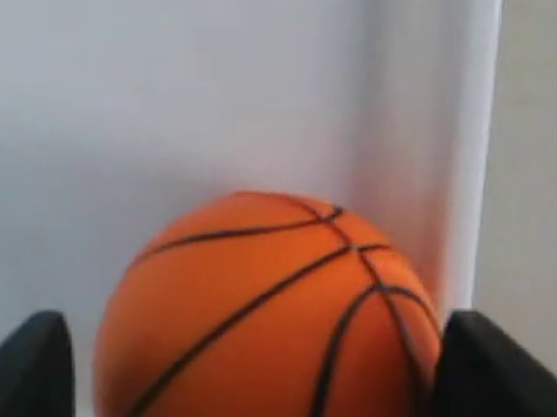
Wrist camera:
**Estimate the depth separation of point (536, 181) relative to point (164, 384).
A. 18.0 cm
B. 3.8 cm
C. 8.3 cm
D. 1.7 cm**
B

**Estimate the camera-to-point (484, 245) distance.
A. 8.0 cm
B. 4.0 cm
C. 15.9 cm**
C

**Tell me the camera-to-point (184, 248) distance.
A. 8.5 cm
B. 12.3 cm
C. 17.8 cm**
B

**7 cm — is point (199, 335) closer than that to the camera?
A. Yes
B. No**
B

